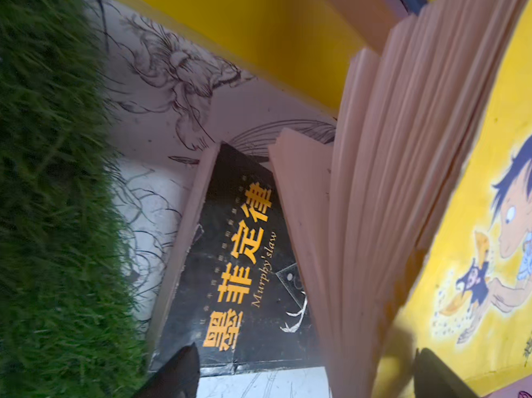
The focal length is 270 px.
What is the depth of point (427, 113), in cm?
8.6
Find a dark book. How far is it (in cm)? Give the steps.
Location: (232, 299)
Opposite edges: (213, 147), (235, 373)
Size in pixels = √((235 - 213)² + (373 - 147)²) = 227 px
True size ≈ 15.6 cm
Depth = focal length × true size / size in pixels = 270 × 15.6 / 227 = 18.6 cm
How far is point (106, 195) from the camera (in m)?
0.133
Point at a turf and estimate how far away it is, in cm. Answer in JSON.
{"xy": [38, 366], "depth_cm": 11.6}
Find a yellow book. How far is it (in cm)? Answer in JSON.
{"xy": [448, 226], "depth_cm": 8.5}
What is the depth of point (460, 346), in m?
0.115
